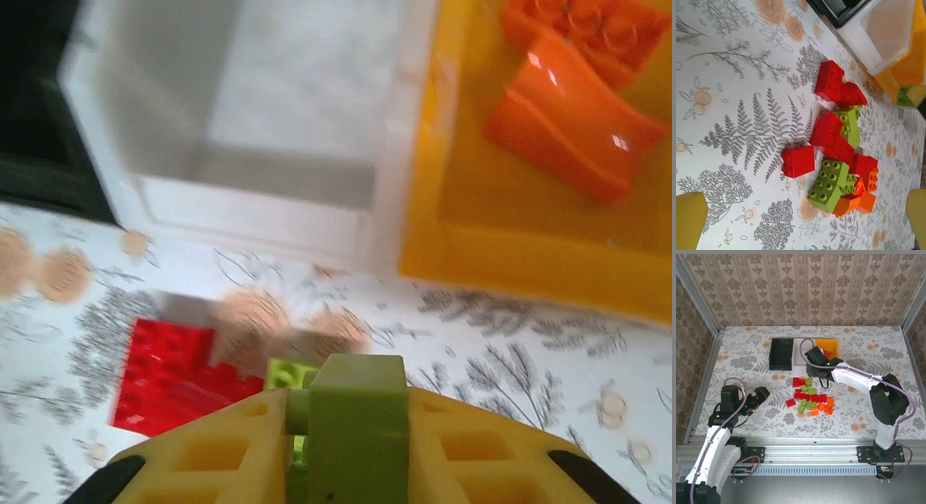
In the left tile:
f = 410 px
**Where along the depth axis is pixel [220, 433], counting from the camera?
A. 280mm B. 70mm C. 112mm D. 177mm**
B

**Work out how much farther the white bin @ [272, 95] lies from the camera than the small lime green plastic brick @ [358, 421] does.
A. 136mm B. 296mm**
A

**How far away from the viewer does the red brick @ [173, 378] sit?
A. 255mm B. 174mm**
B

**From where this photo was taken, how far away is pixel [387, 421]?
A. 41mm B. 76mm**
B

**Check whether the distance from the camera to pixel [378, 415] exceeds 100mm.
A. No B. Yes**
A

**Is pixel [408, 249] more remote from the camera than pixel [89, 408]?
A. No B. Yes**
A

